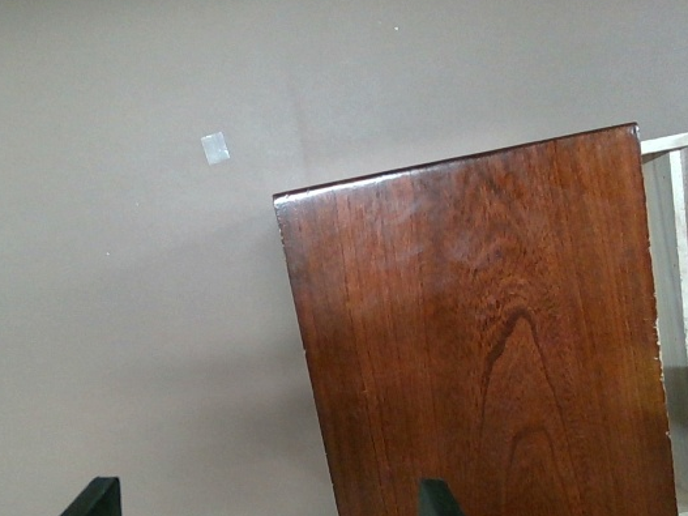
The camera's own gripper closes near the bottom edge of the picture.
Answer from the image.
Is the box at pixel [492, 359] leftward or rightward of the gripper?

Right.

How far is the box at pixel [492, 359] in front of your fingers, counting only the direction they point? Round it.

20 centimeters.

